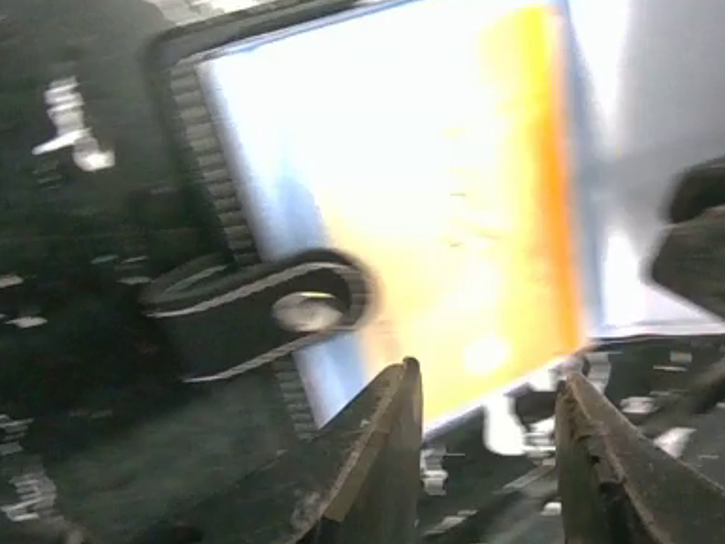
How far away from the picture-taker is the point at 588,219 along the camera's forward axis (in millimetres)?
192

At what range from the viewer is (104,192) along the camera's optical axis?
155mm

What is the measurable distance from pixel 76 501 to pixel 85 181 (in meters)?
0.068

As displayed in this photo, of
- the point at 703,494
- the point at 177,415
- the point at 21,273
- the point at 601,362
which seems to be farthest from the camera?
the point at 601,362

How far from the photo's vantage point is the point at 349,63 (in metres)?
0.161

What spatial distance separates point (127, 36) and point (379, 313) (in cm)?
7.4

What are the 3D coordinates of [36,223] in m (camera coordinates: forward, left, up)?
(0.153, 0.056, 0.008)

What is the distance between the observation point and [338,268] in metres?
0.167

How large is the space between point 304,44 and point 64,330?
69 mm

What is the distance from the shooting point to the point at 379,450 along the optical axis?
0.352ft

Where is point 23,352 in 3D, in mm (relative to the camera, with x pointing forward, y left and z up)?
(160, 61, -15)

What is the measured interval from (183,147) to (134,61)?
0.057ft

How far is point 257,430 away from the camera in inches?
7.33

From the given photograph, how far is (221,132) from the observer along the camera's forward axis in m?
0.159

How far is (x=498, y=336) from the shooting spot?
0.195 metres

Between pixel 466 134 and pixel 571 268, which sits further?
pixel 571 268

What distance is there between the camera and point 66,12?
142 mm

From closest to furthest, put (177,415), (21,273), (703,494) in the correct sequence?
(703,494) → (21,273) → (177,415)

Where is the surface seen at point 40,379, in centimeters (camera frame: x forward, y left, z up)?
(16.3, 5.9, -2.0)

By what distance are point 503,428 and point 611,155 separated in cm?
7.9

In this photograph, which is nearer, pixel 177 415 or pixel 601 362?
pixel 177 415

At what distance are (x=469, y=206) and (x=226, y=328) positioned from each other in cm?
5.8

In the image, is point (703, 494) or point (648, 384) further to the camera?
point (648, 384)
